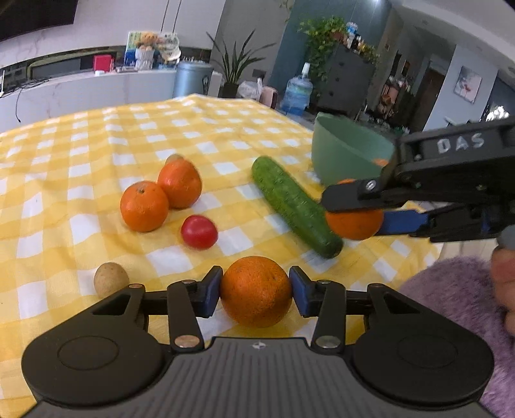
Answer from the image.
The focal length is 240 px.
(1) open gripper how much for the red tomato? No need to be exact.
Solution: 3 cm
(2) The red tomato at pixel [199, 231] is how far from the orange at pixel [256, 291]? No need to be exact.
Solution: 9 cm
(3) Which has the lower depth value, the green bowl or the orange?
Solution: the orange
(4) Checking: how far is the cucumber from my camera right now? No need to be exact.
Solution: 23 cm
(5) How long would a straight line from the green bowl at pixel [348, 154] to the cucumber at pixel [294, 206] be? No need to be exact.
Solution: 10 cm
